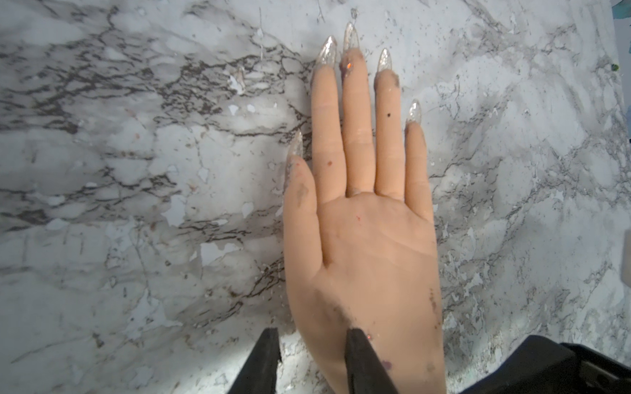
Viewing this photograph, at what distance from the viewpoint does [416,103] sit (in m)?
0.181

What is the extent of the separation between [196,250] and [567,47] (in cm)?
48.4

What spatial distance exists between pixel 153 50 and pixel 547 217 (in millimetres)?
371

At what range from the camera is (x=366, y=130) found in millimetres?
131

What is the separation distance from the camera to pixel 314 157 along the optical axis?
126mm

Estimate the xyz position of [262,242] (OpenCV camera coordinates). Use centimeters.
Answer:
(-2.7, 2.2, 12.2)

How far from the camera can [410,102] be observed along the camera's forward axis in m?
0.180

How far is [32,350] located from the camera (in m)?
0.082

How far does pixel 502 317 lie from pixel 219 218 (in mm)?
251

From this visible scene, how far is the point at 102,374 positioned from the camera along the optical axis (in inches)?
3.53

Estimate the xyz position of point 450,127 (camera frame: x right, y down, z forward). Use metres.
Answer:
(0.109, -0.052, 0.200)

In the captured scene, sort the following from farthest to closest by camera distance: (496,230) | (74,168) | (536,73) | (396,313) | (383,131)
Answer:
(536,73) > (496,230) > (383,131) > (396,313) > (74,168)

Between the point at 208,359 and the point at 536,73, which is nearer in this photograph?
the point at 208,359

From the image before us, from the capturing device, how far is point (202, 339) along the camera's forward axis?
0.106 meters

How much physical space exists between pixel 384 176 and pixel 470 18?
0.637 ft

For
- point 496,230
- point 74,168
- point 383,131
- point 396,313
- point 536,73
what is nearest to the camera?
point 74,168

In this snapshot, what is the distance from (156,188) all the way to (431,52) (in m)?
0.211

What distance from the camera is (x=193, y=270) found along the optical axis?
0.107m

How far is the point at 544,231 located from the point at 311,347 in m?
0.292

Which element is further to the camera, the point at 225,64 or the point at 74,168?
the point at 225,64

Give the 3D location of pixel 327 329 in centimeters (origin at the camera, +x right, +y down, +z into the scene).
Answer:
(0.5, 5.3, 10.1)

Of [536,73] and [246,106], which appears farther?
[536,73]

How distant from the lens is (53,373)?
84 mm
